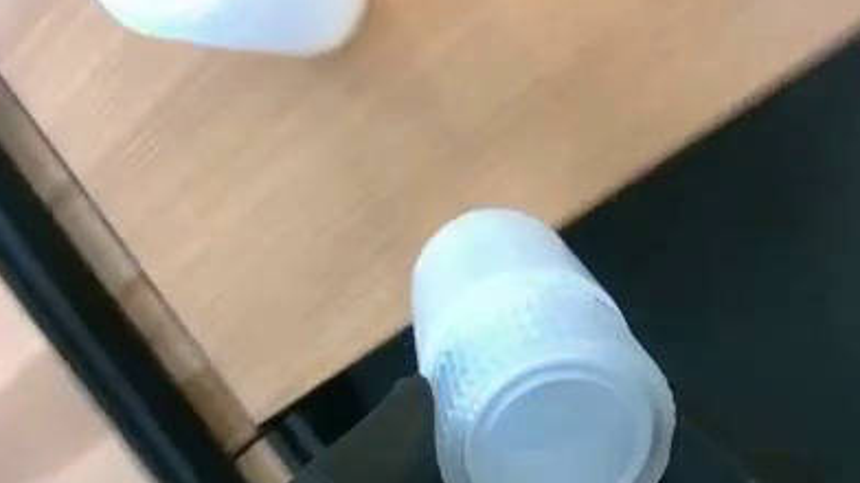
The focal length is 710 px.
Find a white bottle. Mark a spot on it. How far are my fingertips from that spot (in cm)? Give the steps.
Where the fingertips would meet: at (546, 412), depth ≈ 11.0 cm
White bottle: at (529, 402), depth ≈ 8.6 cm
Forward = object depth - fingertip depth = 8.6 - 11.0 = -2.4 cm
Right of the fingertips ≈ -0.4 cm
Down from the fingertips ≈ -0.5 cm
Straight-line distance = sqrt(forward^2 + right^2 + down^2) = sqrt((-2.4)^2 + (-0.4)^2 + (-0.5)^2) = 2.5 cm
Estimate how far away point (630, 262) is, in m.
0.223
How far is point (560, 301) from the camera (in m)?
0.098
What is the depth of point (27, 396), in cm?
29.9
